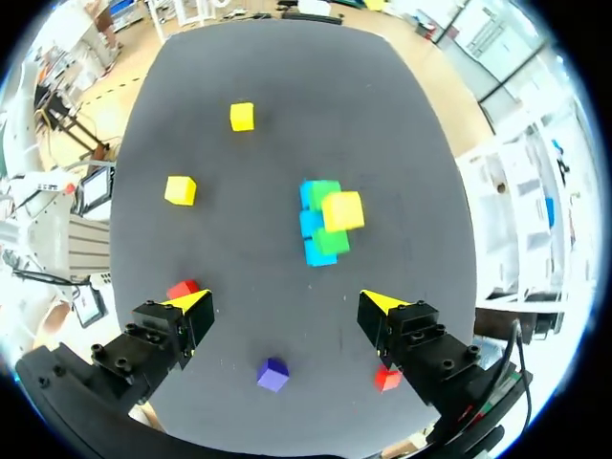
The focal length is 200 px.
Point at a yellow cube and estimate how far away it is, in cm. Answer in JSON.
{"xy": [342, 210], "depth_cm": 17.7}
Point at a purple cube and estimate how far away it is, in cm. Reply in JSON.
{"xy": [273, 375], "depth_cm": 19.4}
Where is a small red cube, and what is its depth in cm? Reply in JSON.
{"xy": [185, 287], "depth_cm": 20.1}
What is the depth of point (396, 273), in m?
0.267
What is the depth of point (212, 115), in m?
0.275
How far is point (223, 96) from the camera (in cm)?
28.3
